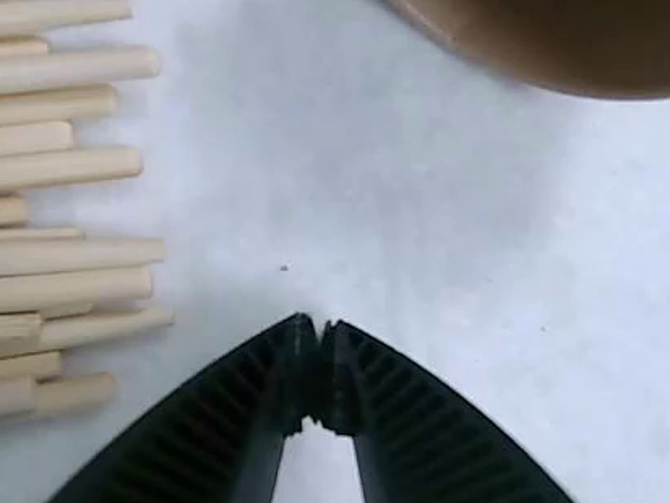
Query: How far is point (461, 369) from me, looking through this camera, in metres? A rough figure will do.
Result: approximately 0.17 m
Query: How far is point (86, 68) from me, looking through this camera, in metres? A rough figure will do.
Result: approximately 0.15 m
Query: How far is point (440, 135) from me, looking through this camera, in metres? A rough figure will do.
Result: approximately 0.17 m
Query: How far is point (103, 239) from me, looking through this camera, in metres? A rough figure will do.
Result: approximately 0.16 m
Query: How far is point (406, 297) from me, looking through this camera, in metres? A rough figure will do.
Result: approximately 0.17 m
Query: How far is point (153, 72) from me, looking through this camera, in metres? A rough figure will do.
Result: approximately 0.15 m
